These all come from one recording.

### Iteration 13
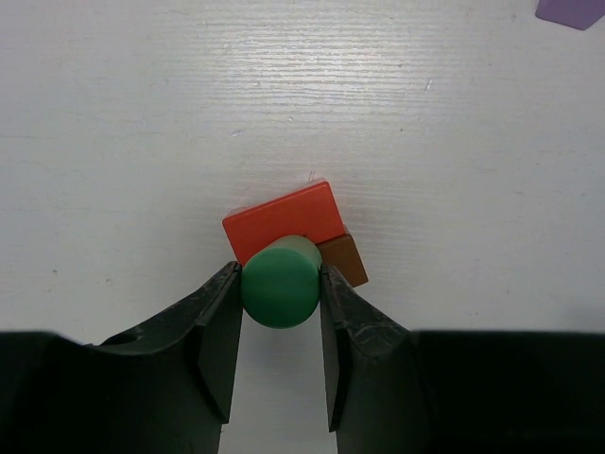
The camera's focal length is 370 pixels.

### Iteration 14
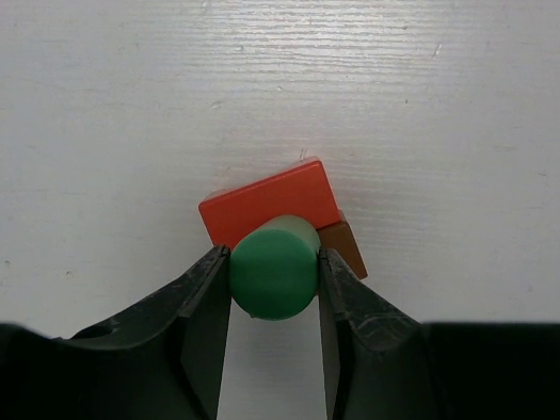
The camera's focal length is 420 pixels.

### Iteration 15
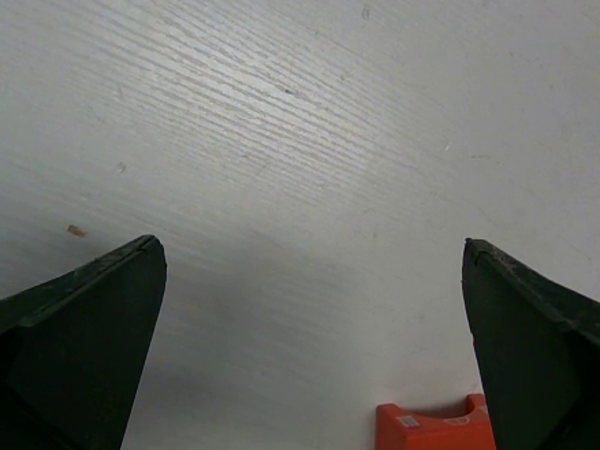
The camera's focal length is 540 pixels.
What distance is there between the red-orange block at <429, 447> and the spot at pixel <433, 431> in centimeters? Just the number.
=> 0.7
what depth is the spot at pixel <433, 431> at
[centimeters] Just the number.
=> 23.3
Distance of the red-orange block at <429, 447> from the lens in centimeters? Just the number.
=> 23.2
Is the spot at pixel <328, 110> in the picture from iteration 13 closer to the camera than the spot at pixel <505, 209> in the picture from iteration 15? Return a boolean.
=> true
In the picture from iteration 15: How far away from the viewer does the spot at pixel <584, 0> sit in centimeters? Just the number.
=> 26.4
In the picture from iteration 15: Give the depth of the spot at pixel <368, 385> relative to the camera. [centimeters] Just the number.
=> 25.3
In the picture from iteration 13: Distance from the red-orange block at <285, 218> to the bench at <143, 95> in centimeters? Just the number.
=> 10.8
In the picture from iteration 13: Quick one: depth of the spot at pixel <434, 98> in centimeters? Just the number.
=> 20.8
